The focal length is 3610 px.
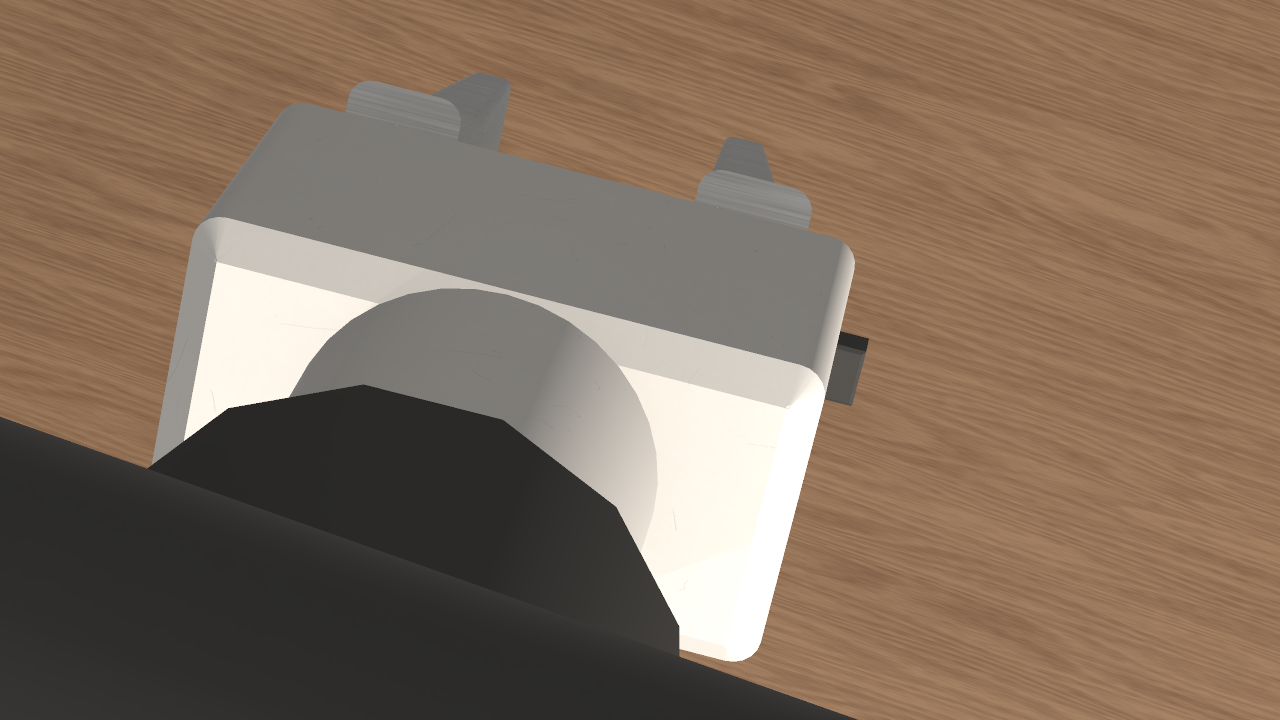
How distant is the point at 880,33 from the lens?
154.9 cm

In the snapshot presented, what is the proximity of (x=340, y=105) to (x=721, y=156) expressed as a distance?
3.306 feet

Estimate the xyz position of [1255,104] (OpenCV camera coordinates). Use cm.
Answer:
(26.4, -11.0, 154.6)

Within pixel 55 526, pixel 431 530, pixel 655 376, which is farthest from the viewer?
pixel 655 376

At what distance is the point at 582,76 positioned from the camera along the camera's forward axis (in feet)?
5.078

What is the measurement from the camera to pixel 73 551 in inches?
12.51

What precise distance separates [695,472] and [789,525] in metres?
0.015

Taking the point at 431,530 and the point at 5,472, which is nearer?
the point at 5,472

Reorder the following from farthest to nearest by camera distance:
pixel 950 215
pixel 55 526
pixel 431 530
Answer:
1. pixel 950 215
2. pixel 431 530
3. pixel 55 526

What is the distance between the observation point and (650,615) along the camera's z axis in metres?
0.389

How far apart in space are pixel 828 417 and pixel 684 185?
117 millimetres

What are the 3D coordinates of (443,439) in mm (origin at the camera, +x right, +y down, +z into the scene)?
(-21, 8, 382)

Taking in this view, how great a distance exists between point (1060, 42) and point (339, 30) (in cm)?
31.0

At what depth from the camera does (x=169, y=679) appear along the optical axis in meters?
0.308

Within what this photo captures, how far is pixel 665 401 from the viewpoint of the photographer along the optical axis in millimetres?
453

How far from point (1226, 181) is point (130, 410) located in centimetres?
47.8

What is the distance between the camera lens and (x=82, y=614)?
31.1 centimetres

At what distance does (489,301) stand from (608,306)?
0.76 inches

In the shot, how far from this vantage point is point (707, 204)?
509 mm

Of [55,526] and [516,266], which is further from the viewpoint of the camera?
[516,266]

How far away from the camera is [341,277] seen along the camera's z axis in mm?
455

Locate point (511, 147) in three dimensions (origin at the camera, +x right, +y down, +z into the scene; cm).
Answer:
(-5.5, -9.1, 154.5)
